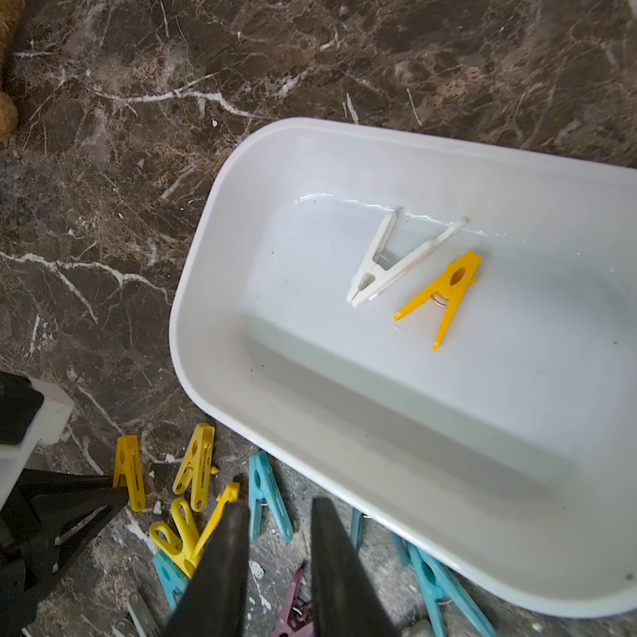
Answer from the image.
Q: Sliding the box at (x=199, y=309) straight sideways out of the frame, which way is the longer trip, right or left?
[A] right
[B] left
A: A
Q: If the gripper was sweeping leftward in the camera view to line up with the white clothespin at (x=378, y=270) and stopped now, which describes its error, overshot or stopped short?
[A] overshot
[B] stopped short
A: A
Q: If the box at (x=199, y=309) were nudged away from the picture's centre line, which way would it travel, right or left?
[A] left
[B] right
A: A
